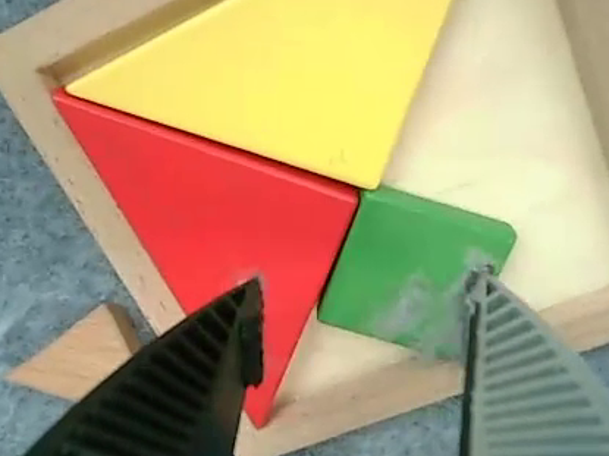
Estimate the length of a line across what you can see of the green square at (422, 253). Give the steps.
Physical size ≈ 3.6 cm
Endpoints: (394, 343), (439, 203)
Apparent size = √((439 - 394)² + (343 - 203)²) = 147 px
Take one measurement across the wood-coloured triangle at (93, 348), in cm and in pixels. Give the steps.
Physical size ≈ 3.0 cm
Endpoints: (37, 390), (131, 320)
Apparent size = √((131 - 37)² + (390 - 320)²) = 117 px
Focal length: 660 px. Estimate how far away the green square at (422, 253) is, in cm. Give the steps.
Depth = focal length · physical size / apparent size = 660 · 3.6 / 147 = 16.2 cm
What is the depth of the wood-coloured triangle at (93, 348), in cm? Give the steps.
Depth = focal length · physical size / apparent size = 660 · 3.0 / 117 = 16.9 cm
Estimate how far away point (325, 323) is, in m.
0.16
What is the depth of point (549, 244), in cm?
15.4
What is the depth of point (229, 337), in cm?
11.4
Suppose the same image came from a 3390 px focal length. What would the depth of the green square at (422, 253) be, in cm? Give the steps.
Depth = focal length · physical size / apparent size = 3390 · 3.6 / 147 = 83.0 cm
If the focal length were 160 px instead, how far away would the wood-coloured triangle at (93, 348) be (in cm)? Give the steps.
Depth = focal length · physical size / apparent size = 160 · 3.0 / 117 = 4.1 cm
